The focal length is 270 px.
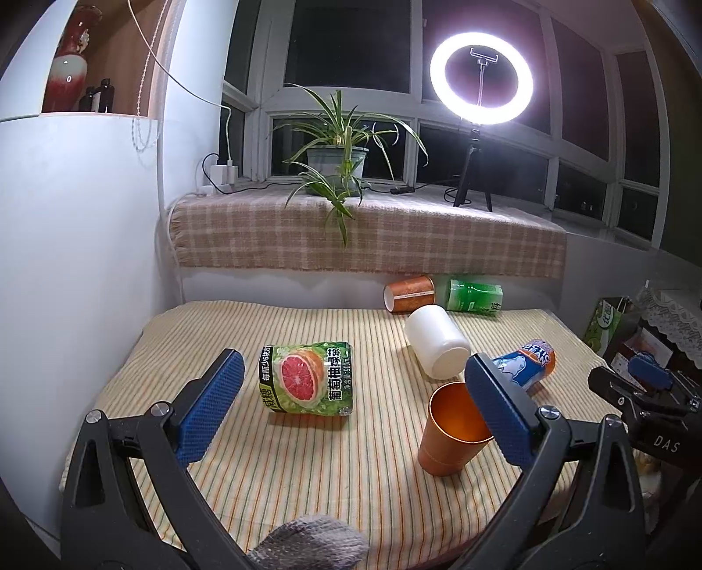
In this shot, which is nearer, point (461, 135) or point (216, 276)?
point (216, 276)

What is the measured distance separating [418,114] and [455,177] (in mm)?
360

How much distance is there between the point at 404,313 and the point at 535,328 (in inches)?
11.28

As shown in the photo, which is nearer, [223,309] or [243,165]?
[223,309]

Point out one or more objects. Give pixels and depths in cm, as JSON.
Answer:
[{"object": "striped cloth", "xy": [342, 473], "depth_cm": 21.1}, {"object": "white cup", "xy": [436, 342], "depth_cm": 32.6}]

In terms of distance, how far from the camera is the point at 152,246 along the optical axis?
1.449ft

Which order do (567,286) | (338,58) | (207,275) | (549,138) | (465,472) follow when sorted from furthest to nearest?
1. (549,138)
2. (338,58)
3. (567,286)
4. (207,275)
5. (465,472)

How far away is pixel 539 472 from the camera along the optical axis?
0.039 m

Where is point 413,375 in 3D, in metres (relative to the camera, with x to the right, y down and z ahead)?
(0.086, 0.136, 0.351)

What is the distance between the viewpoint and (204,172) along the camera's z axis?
0.574 metres

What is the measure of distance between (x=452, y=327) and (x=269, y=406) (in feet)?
0.824

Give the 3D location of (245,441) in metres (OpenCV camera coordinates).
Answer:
(-0.112, 0.174, 0.231)

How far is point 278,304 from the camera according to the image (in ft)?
1.809

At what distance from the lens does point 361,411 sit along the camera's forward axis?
28.9 centimetres

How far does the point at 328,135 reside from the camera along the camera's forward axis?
1.805ft

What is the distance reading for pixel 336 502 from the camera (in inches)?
7.06

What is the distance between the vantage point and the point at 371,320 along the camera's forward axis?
19.01 inches

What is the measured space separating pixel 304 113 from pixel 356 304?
36.95 inches
